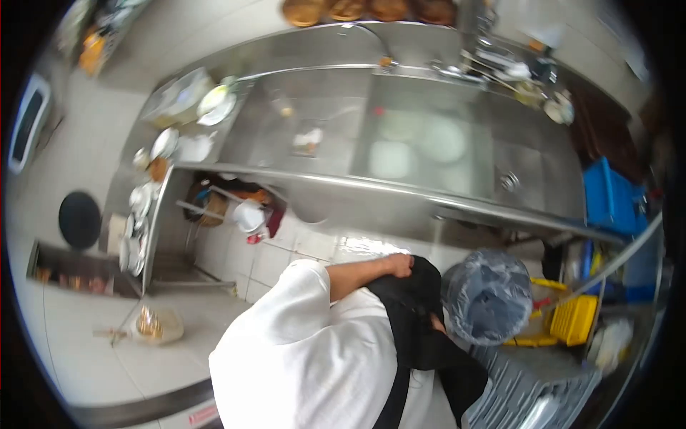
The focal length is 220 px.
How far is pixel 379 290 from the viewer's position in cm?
45.4

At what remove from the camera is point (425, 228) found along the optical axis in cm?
126.4

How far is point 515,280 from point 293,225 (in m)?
1.372

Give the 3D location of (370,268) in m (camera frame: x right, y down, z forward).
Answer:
(0.058, 0.138, 0.484)

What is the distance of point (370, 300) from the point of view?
411 millimetres

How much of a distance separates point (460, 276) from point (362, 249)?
0.747m

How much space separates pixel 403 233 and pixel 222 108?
1.237 metres

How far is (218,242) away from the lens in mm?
1651

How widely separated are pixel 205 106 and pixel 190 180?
930mm

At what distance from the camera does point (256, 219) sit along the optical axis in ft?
5.097

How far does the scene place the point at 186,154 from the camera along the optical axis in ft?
2.932

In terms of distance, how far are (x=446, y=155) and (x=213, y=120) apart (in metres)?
1.064

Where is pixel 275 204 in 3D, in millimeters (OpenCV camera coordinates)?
(-500, -23, 1532)

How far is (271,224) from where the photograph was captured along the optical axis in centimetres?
154.2

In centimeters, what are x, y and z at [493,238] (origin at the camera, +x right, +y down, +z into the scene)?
(93.4, 19.5, 115.1)

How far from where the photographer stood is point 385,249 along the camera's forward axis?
137.3 cm

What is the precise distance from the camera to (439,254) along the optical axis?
1308 millimetres
